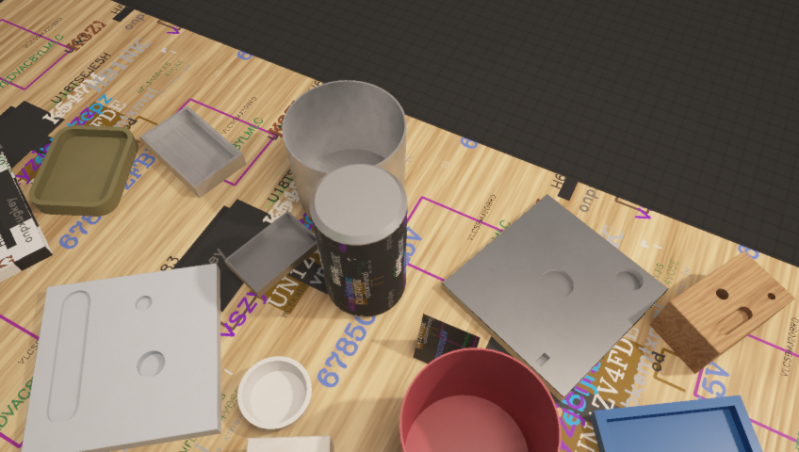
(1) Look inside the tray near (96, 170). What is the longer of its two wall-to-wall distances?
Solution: About 83mm.
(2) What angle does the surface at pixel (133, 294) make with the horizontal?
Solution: About 1°.
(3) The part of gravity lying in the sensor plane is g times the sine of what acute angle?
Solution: About 32°.
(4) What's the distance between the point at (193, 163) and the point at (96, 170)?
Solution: About 88mm.
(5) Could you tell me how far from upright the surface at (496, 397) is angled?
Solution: About 2°.
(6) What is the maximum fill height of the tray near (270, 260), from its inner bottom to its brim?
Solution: About 8mm.
